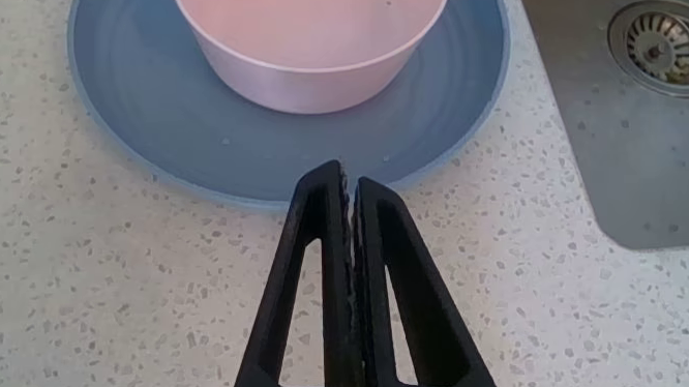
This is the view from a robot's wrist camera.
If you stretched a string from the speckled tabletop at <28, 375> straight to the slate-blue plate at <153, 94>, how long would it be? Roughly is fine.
Around 12 cm
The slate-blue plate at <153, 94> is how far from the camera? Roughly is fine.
Around 28 cm
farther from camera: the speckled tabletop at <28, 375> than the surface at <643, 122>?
Nope
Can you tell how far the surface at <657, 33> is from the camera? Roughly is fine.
Around 64 cm
